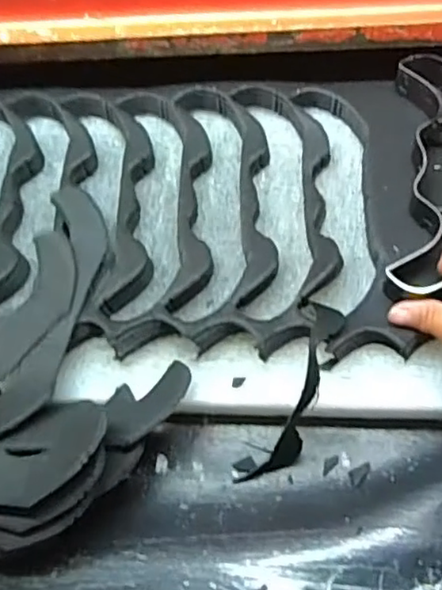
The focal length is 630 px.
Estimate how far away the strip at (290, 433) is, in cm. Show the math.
Endpoints: (331, 308), (252, 480)
True size ≈ 14.2 cm
Apparent size = sqrt((331 - 252)^2 + (480 - 308)^2) = 189 px
Distance from the camera = focal length * true size / apparent size = 630 * 14.2 / 189 = 47.3 cm
